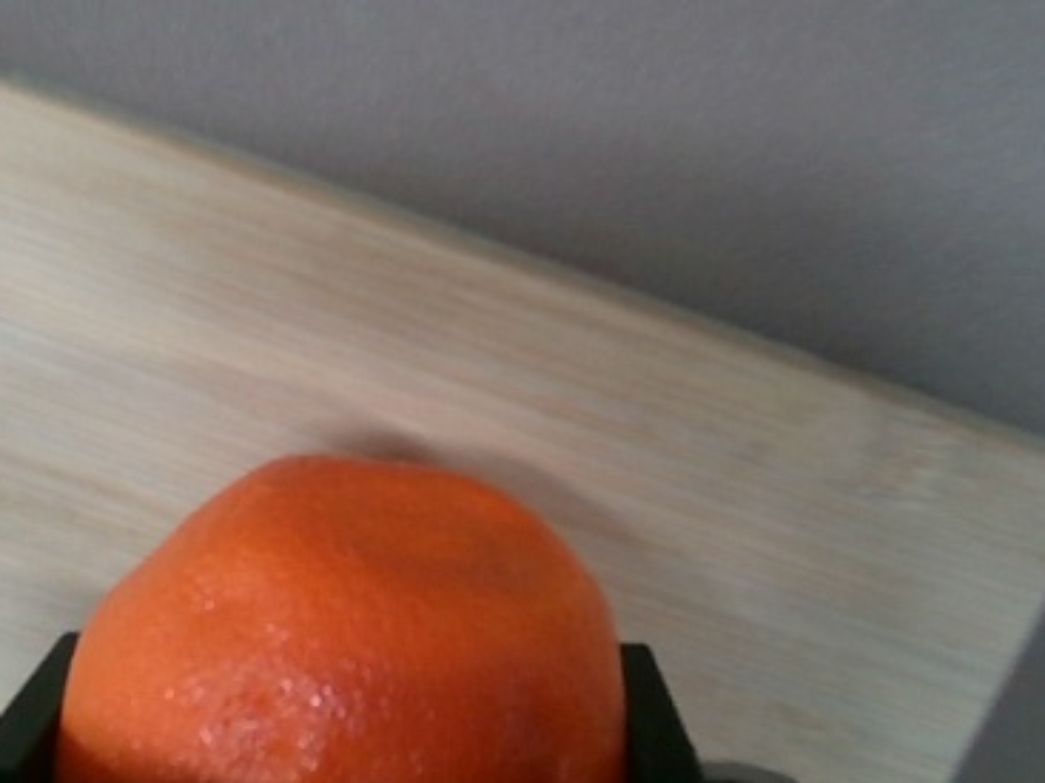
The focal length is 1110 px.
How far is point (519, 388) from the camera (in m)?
0.172
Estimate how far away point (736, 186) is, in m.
0.177
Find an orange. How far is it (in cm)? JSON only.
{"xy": [343, 753], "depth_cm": 11.5}
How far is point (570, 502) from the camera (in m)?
0.176
